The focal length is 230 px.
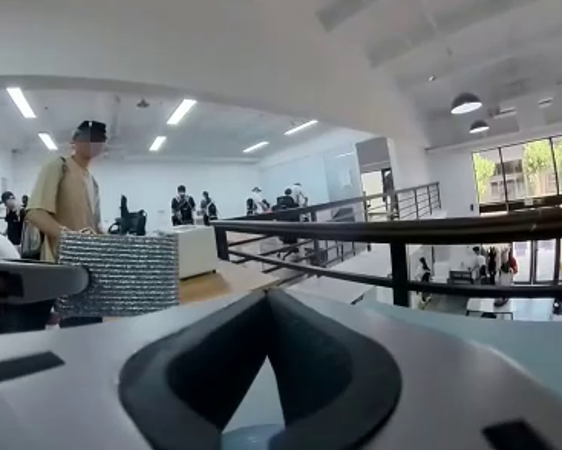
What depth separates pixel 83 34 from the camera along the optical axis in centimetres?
105.6

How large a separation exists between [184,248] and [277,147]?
18.356 ft

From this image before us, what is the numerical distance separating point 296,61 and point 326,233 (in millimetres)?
2603

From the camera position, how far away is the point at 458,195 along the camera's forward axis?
576.7 centimetres

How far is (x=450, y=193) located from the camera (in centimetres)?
594.3

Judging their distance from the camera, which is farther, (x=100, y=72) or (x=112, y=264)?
(x=100, y=72)

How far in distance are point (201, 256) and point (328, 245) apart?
2443 mm

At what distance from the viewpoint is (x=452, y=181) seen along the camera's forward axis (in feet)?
19.267

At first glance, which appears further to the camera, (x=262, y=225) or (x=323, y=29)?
(x=323, y=29)

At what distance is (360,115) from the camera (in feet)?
11.364

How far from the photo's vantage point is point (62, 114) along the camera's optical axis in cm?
336.5

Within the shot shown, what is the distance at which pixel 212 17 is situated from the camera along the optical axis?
5.711ft

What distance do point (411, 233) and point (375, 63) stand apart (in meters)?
4.518

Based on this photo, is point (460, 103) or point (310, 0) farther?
point (460, 103)

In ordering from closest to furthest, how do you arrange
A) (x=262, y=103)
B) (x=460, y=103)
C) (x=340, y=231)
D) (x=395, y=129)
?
(x=340, y=231) < (x=262, y=103) < (x=460, y=103) < (x=395, y=129)

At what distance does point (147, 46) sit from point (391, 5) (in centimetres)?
344.2

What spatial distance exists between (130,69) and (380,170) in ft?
18.079

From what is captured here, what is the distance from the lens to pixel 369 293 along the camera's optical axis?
336.6cm

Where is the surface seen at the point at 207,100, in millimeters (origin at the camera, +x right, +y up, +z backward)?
(-721, 1203, -1970)

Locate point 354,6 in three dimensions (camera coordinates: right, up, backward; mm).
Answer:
(1122, 3042, -2333)

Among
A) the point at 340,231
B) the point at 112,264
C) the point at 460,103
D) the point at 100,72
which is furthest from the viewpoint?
the point at 460,103

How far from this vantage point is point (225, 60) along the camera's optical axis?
1.889 meters

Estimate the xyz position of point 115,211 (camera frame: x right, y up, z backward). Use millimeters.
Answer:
(-4036, 180, -4932)
